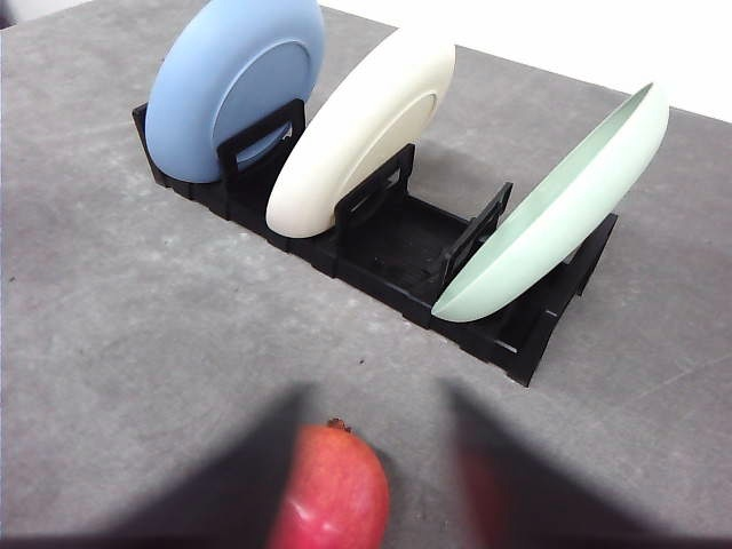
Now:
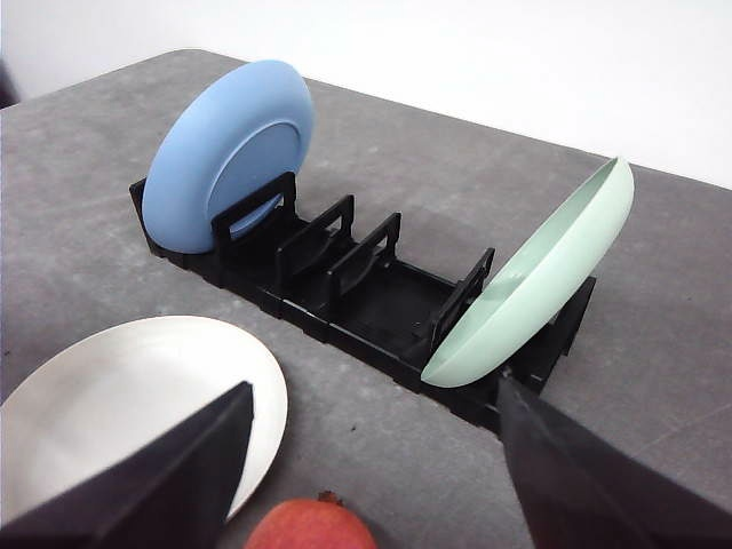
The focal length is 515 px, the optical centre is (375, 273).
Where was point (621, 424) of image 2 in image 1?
[633, 365]
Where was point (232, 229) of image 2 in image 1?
[239, 158]
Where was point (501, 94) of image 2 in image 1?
[524, 23]
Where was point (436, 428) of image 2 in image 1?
[445, 363]
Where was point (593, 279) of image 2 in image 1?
[614, 216]
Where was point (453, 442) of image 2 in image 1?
[462, 377]
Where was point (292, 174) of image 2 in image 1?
[301, 102]
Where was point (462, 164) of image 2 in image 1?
[479, 98]
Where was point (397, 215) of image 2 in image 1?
[411, 147]
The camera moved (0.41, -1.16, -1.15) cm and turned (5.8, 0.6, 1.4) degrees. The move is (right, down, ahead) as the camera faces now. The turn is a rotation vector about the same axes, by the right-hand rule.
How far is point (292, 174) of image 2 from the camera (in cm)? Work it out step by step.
Match in image 1: (301, 102)
Lens distortion: small
With the camera's turn undone = (301, 102) rotated by (-5.8, -0.6, -1.4) degrees = (294, 160)
Parallax in y = 160 - 174 = -14 px
Pixels from centre = 160 - 273 = -113 px
Depth = (focal length * move down - pixels from centre * move ahead) / parallax = (515 * (-1.16) - (-113) * (-1.15)) / (-14) = (-597.4 - 129.95) / (-14) = -727.35 / (-14) = 52.0 cm
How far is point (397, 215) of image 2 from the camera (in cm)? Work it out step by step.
Match in image 1: (411, 147)
Lens distortion: small
With the camera's turn undone = (411, 147) rotated by (-5.8, -0.6, -1.4) degrees = (403, 200)
Parallax in y = 200 - 215 = -15 px
Pixels from centre = 200 - 273 = -73 px
Depth = (focal length * move down - pixels from centre * move ahead) / parallax = (515 * (-1.16) - (-73) * (-1.15)) / (-15) = (-597.4 - 83.95) / (-15) = -681.35 / (-15) = 45.4 cm
